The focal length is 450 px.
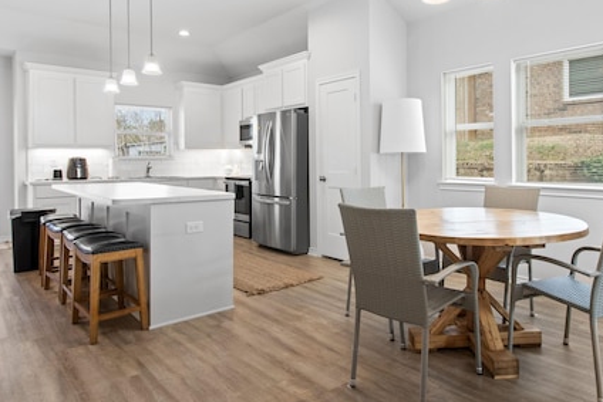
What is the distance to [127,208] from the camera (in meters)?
3.64

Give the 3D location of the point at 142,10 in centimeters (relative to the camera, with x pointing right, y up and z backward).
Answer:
(-194, 237, -566)

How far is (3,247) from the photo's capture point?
629cm

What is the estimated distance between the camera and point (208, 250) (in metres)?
3.43

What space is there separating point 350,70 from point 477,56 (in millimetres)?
1308

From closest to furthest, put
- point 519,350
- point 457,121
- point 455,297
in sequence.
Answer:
point 455,297
point 519,350
point 457,121

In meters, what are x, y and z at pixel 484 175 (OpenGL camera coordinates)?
(1.84, 0.26, -4.37)

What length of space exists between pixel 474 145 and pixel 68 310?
3878 mm

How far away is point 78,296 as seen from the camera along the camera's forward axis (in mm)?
3483

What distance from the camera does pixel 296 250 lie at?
5426mm

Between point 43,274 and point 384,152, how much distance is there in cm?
340

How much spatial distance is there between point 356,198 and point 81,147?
4.69 m

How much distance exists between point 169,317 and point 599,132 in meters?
3.65

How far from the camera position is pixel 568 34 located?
139 inches

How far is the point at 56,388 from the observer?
2404mm

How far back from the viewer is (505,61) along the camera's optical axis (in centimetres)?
399

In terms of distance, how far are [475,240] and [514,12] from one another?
2860 mm

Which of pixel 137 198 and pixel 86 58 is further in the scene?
pixel 86 58

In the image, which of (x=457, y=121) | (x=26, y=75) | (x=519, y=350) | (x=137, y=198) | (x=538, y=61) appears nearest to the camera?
(x=519, y=350)

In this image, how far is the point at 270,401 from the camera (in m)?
2.20

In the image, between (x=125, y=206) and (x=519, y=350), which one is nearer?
(x=519, y=350)

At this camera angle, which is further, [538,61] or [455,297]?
[538,61]

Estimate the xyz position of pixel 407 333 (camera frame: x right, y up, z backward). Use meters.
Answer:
(0.69, -0.84, -2.88)
